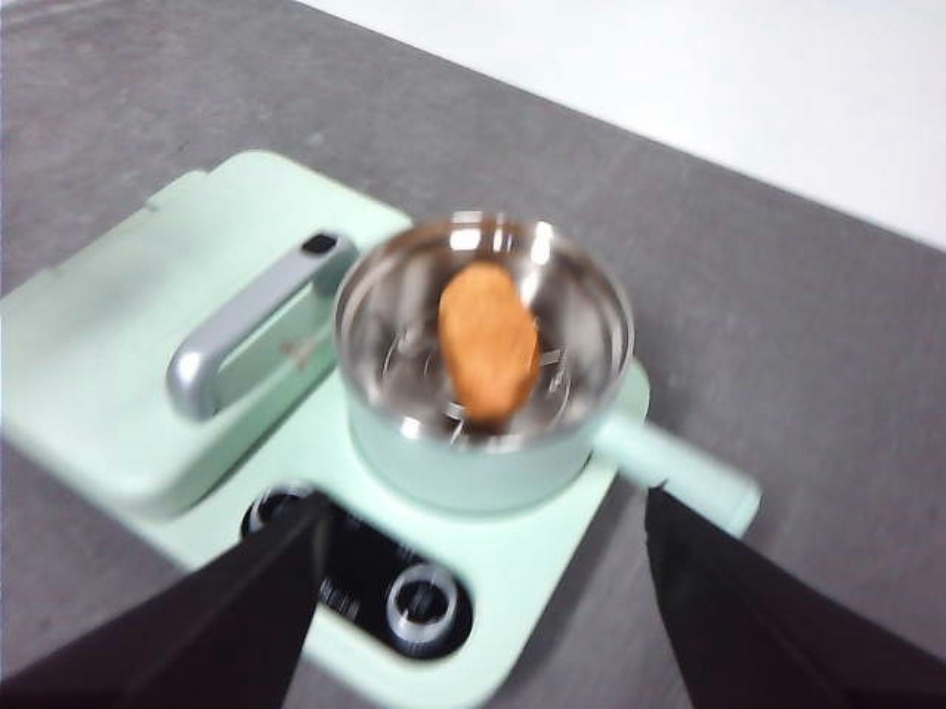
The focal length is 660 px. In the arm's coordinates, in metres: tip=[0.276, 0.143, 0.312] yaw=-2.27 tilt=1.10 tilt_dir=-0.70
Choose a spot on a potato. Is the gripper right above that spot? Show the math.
Potato: at (488, 338)
Going straight down, the gripper lands: below the picture
Error right in the picture ≈ 0.003 m
Error up in the picture ≈ 0.171 m
Picture right, in the arm's axes = (cos(yaw), sin(yaw)) = (cos(-2.27), sin(-2.27)) = (-0.644, -0.765)
Picture up, in the arm's axes = (-sin(yaw), cos(yaw)) = (0.765, -0.644)
Move = error right · picture right + error up · picture up = 0.003 · (-0.644, -0.765) + 0.171 · (0.765, -0.644) = (0.129, -0.112) m
New position = tip + move = (0.276, 0.143) + (0.129, -0.112) = (0.405, 0.031) m
Length of the move = √(0.129² + (-0.112)²) = 0.171 m
Lined up (within 0.02 m)? 0.171 ≥ 0.02, so no
